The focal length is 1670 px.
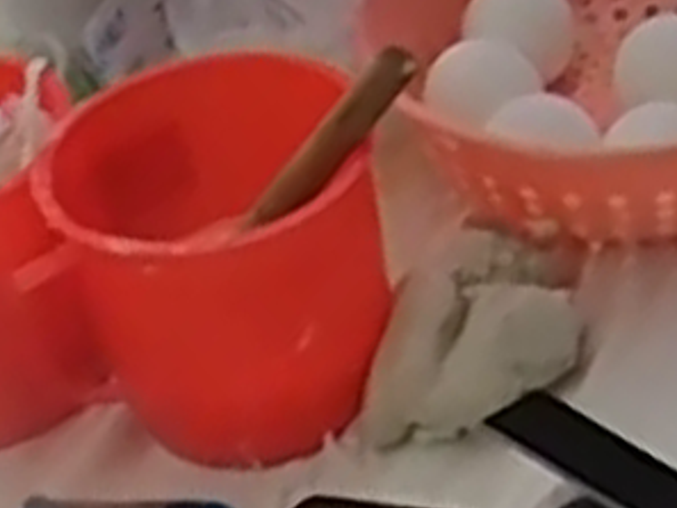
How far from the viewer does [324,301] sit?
1.887 feet

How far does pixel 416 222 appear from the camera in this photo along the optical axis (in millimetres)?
769

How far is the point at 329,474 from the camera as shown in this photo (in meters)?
0.61

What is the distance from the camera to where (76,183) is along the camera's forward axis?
619mm

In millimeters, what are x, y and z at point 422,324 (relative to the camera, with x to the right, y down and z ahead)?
(31, 26, 607)

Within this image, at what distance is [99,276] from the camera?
1.888 ft

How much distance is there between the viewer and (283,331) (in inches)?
22.60

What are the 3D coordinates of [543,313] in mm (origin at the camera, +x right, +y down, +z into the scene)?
(76, 22, 619)

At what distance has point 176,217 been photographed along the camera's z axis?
2.127 ft

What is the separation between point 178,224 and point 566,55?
222mm

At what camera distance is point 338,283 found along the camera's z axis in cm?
57.8

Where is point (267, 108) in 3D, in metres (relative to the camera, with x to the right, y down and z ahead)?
(-0.026, -0.054, 0.628)

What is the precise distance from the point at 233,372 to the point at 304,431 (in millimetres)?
39

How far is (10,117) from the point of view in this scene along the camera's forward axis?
2.134ft
